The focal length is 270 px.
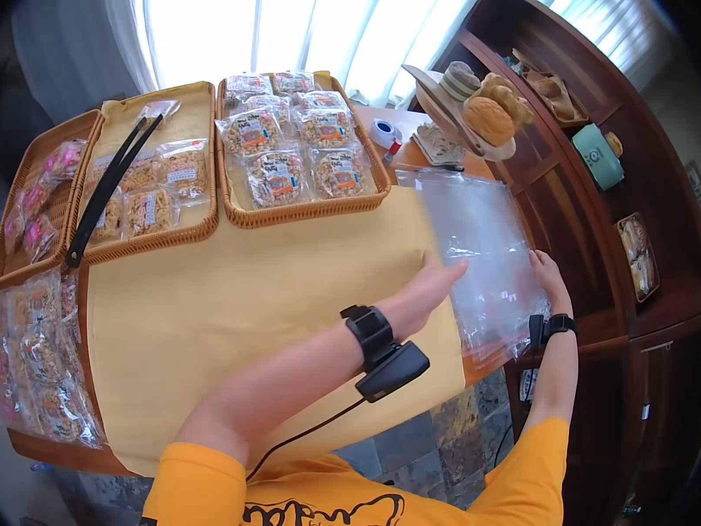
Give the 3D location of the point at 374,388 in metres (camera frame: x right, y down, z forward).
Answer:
(0.023, 0.116, 0.231)

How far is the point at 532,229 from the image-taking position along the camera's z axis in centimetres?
128.4

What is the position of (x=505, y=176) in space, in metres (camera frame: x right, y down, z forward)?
(0.953, -0.525, 1.389)

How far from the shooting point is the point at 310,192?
1.243ft

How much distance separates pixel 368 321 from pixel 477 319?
255mm

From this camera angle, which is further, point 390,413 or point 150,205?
point 390,413

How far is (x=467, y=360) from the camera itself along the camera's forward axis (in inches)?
14.95

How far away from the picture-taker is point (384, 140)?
47.9cm

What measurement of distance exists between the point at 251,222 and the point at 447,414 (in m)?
1.258

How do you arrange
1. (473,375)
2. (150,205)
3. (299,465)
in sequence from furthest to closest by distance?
(473,375)
(299,465)
(150,205)

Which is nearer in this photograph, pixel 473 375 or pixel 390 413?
pixel 390 413

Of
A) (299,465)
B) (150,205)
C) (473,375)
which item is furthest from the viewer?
(473,375)

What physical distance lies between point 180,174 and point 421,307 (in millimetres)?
361

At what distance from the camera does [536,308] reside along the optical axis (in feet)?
1.536

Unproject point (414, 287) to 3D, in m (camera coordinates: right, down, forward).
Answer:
(0.067, 0.025, 0.275)

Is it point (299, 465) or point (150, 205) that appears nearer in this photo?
point (150, 205)

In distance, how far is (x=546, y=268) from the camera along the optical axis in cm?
42.7

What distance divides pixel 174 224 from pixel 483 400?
5.124 ft

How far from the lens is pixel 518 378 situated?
1.107 metres

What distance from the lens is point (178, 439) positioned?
16.3 cm

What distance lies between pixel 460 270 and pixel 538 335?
24.8 centimetres

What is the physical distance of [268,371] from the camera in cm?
21.4

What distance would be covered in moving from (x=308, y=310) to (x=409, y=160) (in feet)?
1.236
